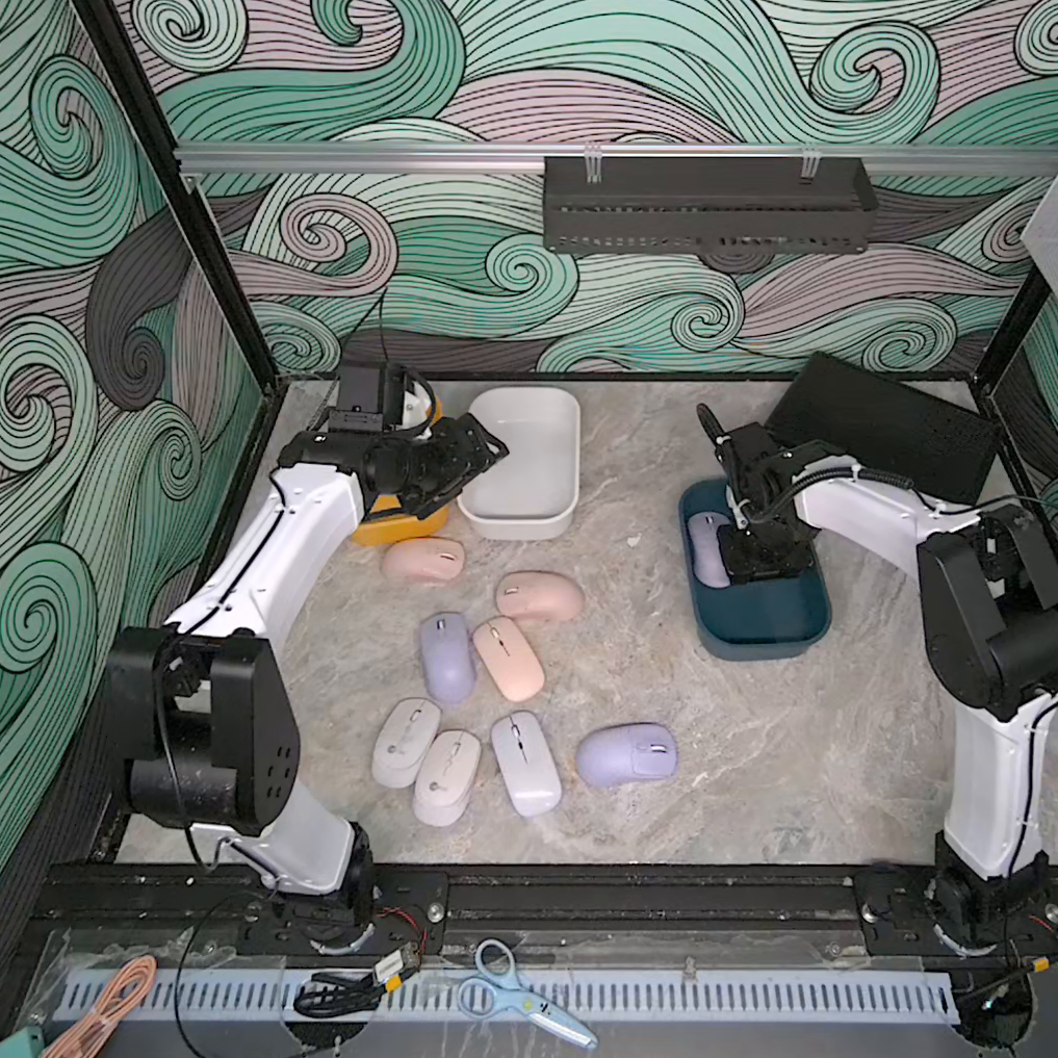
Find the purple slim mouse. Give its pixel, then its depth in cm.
(448, 657), 90.9 cm
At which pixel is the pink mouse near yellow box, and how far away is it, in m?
(407, 559), 1.001 m
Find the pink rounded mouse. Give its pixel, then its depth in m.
(537, 597), 0.952 m
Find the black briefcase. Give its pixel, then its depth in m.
(889, 417), 1.126 m
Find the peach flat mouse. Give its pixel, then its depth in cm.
(499, 646), 91.5 cm
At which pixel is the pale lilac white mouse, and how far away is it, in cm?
(522, 750), 83.4 cm
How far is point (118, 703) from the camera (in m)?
0.45
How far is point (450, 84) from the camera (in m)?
0.92
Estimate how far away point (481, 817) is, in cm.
81.3
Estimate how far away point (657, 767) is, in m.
0.82
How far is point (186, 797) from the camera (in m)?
0.45
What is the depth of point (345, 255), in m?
1.11
